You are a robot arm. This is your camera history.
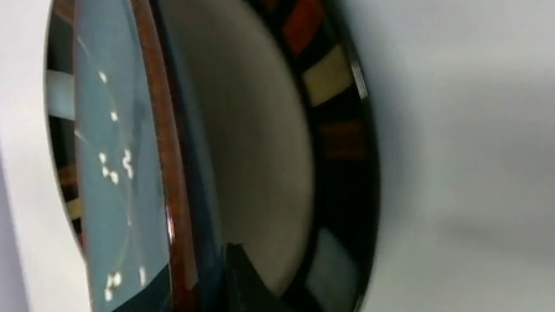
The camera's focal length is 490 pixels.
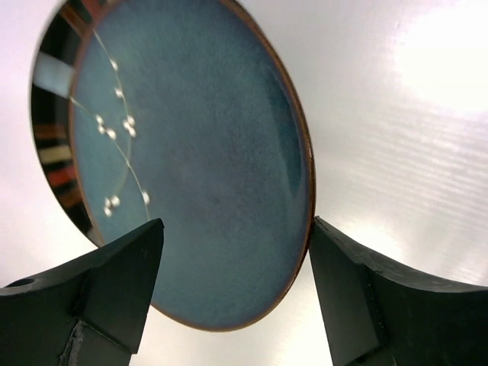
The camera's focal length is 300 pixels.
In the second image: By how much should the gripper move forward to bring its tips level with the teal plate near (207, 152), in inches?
1.9 inches.

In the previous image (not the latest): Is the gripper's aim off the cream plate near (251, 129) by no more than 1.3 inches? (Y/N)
Y

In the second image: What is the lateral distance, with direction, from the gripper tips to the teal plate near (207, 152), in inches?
Estimate: 0.7 inches to the left.

